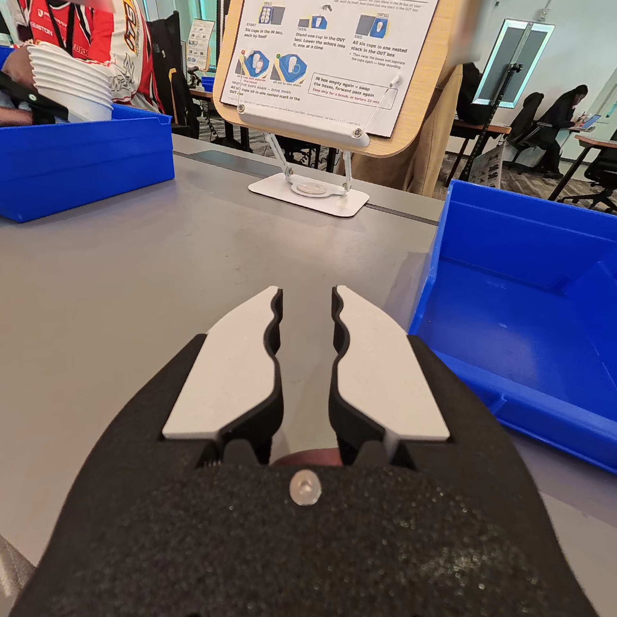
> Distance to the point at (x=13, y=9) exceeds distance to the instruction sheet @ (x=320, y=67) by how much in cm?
55.2 centimeters
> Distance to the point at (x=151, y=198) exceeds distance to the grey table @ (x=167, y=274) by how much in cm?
14.4 centimeters
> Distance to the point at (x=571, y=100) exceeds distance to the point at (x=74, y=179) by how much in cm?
383.7 centimeters
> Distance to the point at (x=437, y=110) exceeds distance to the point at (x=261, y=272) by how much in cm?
105.6 centimeters
